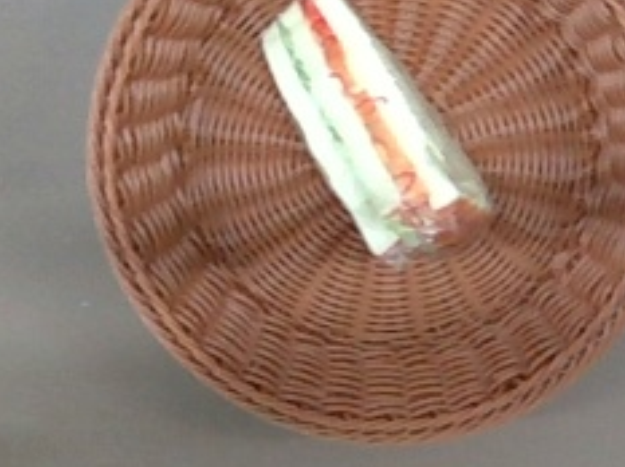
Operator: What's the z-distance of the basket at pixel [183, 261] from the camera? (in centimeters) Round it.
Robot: Approximately 55 centimeters
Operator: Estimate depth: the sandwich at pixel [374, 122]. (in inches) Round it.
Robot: Approximately 18 inches
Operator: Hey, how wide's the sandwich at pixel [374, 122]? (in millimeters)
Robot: Approximately 55 millimeters
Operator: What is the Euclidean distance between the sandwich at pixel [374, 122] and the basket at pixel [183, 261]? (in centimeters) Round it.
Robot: Approximately 15 centimeters
